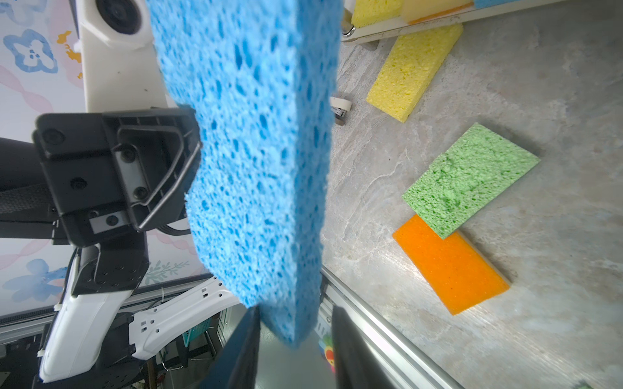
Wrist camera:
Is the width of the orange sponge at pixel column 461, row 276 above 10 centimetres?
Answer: nope
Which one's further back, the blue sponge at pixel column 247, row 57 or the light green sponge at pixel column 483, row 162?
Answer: the light green sponge
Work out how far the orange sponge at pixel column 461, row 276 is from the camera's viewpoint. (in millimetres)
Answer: 264 millimetres
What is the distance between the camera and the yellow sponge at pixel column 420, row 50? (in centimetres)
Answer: 30.3 centimetres
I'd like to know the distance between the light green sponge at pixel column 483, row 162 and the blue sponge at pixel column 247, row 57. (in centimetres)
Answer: 29.5 centimetres
